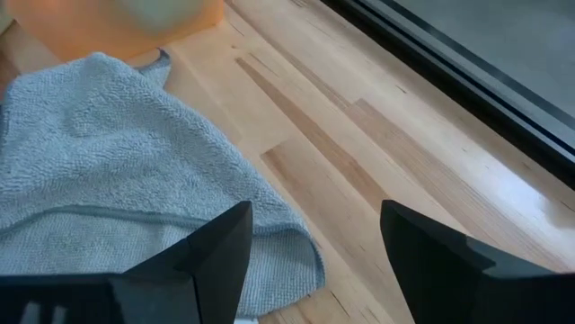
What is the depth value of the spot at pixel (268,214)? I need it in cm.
21cm
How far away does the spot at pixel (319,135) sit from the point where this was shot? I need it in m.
0.25m
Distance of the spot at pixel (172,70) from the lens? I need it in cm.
29cm
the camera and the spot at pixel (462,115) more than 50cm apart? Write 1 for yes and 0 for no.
0
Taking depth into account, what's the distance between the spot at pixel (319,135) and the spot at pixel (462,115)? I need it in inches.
5in
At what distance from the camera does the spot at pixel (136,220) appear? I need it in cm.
21cm
